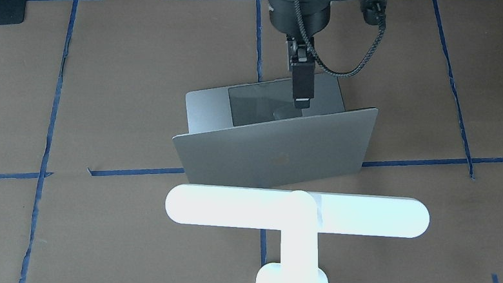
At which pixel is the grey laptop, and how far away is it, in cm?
(290, 131), 66.4 cm
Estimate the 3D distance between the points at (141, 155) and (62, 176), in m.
0.14
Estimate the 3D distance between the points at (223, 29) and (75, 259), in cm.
52.3
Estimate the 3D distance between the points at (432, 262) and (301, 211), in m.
0.44
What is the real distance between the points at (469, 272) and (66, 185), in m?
0.73
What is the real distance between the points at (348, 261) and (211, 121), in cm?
35.9
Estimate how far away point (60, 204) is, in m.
0.79
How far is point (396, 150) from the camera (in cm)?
86.1
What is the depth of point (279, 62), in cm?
92.8
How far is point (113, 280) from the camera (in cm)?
74.8
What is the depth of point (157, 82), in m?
0.90
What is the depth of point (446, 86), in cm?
92.4
